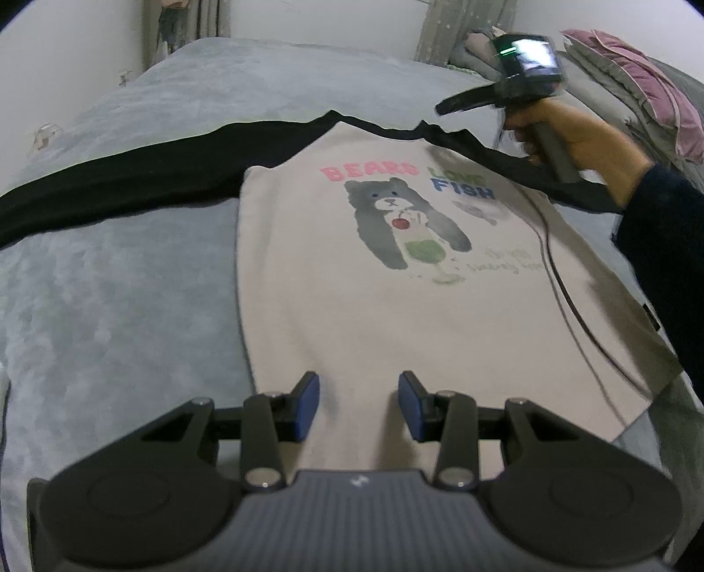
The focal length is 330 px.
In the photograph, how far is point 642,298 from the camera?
28.9 centimetres

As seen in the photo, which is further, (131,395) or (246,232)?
(246,232)

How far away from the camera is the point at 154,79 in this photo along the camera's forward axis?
51.3 centimetres

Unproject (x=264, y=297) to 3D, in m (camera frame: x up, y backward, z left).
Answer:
(0.004, -0.190, 0.058)

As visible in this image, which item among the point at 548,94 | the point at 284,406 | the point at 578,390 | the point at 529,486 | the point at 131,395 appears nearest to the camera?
the point at 529,486

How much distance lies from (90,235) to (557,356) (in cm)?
37.3

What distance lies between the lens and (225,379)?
155mm

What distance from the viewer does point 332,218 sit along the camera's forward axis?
0.26 meters

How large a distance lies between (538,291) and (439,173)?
0.18 metres

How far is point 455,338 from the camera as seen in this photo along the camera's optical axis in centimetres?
19.8

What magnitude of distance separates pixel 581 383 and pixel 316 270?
204mm

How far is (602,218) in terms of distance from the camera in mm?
414

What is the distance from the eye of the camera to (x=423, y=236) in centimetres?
26.0

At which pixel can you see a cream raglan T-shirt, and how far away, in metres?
[352, 308], 0.199 metres

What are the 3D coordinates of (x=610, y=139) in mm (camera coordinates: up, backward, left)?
(164, -222, -248)

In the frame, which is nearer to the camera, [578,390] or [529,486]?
[529,486]

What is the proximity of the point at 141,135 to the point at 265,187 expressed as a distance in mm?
237

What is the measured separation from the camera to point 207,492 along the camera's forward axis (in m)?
0.05
